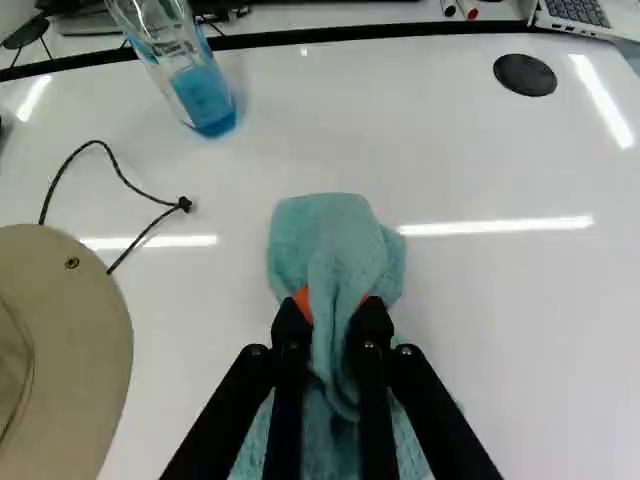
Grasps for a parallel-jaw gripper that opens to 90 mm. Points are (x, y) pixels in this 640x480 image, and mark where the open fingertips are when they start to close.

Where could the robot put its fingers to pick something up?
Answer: [[118, 184], [138, 165]]

